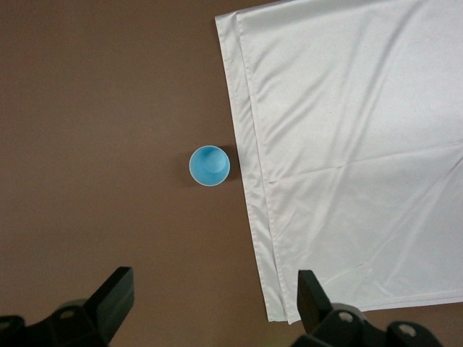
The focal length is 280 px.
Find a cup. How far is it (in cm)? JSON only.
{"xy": [210, 165], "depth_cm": 58.7}
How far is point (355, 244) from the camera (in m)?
0.623
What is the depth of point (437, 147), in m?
0.581
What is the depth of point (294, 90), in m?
0.573
